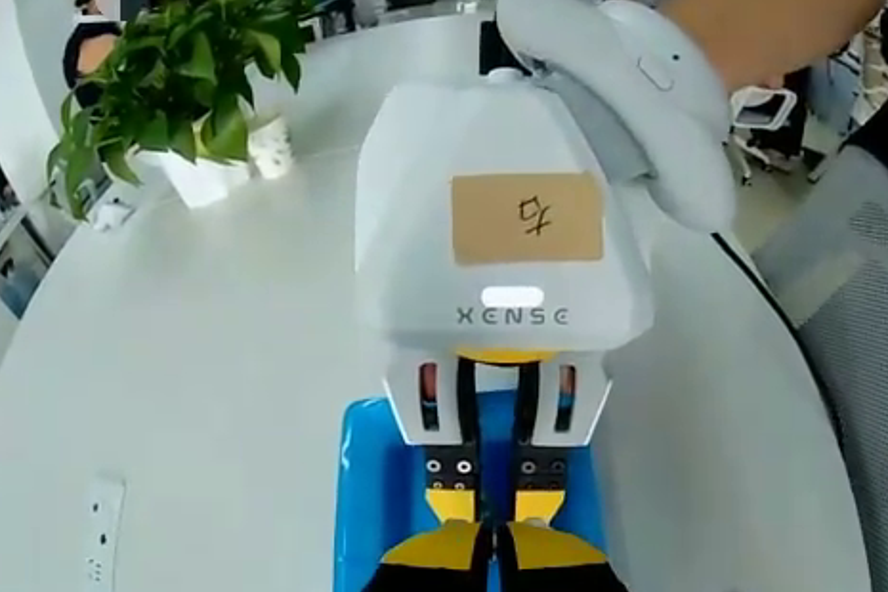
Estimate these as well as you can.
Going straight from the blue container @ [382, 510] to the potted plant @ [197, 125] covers 46.0 cm.
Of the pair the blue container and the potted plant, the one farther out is the potted plant.
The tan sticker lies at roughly 6.5 cm from the camera.
